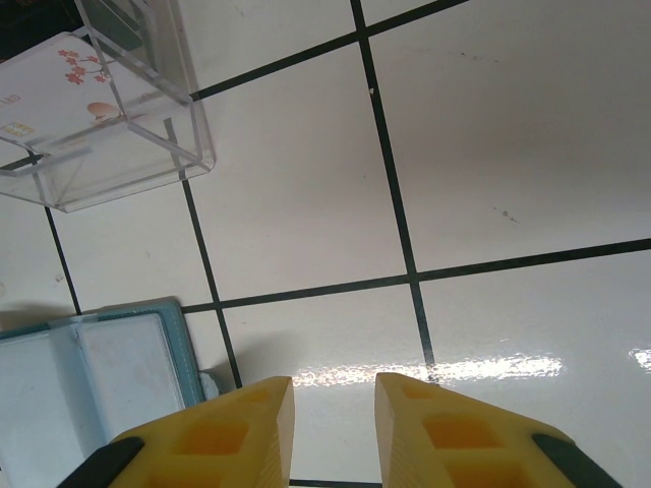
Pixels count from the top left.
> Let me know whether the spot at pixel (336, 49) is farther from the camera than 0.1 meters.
Yep
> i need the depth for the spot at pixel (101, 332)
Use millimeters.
Estimated at 225 millimeters.
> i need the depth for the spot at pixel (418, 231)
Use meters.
Somewhere near 0.164 meters.
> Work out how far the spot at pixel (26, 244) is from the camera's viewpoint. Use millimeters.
Estimated at 243 millimeters.
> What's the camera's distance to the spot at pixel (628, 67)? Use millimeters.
The spot at pixel (628, 67) sits about 132 millimeters away.
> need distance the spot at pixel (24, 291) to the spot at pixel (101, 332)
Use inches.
2.9 inches
